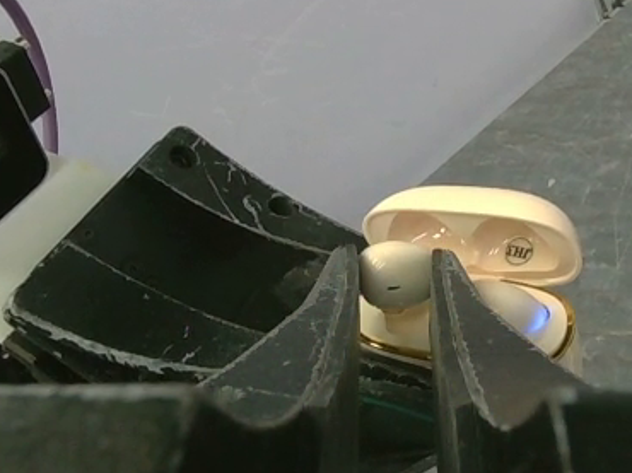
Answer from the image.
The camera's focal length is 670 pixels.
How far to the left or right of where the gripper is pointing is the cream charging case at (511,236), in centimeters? 2.5 centimeters to the right.
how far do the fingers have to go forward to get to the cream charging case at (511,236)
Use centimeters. Roughly 0.7 centimeters ahead of the tips.
